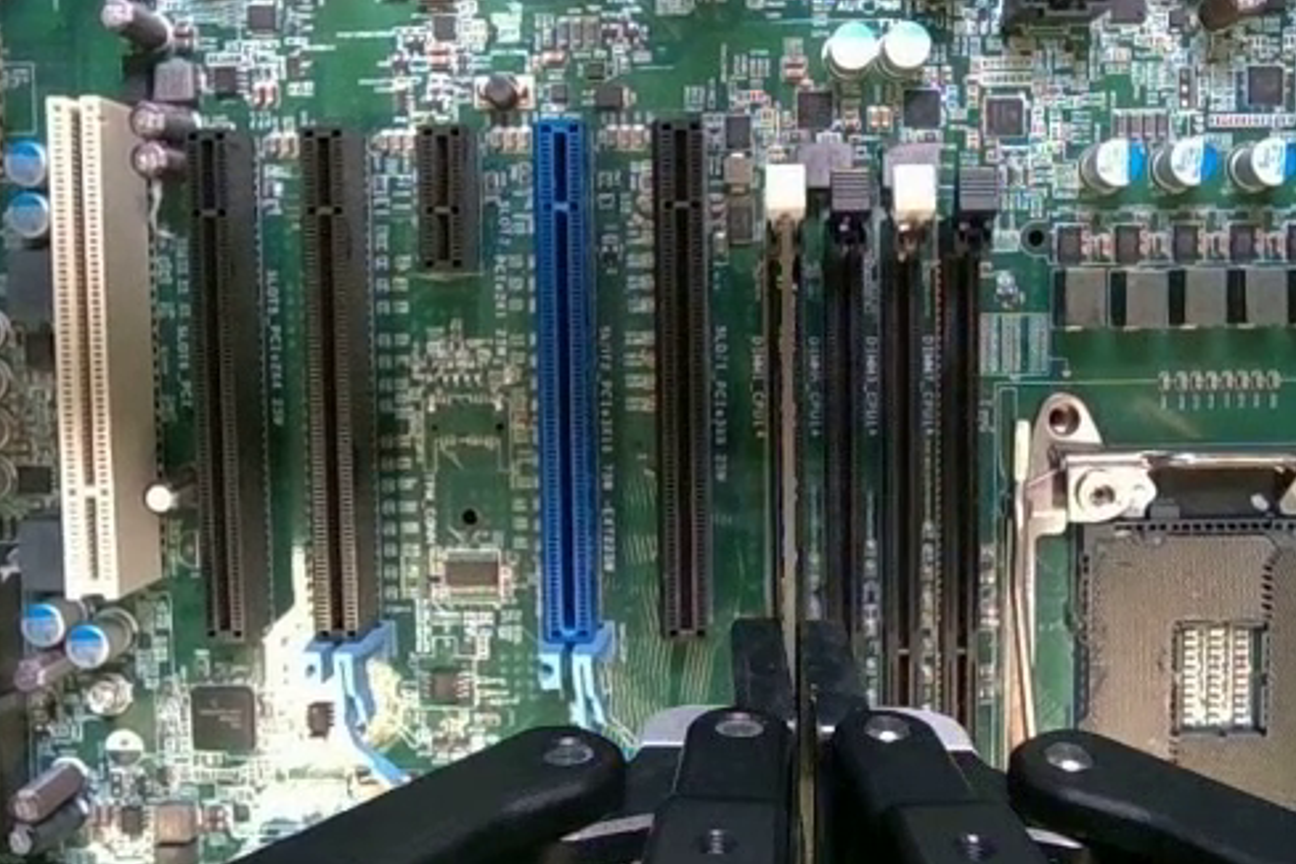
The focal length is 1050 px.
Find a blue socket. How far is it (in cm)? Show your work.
Location: (563, 372)
Endpoints: (560, 117), (571, 650)
Span in pixels = sqrt((571 - 560)^2 + (650 - 117)^2) = 533 px
Actual span: about 9.0 cm
Depth = focal length * actual span / span in pixels = 1050 * 9.0 / 533 = 17.7 cm
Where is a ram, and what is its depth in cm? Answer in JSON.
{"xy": [788, 465], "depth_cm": 18.3}
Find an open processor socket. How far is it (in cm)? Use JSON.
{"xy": [1212, 610], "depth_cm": 18.4}
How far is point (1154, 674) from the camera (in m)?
0.185
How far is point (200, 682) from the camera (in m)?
0.190
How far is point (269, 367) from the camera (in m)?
0.186
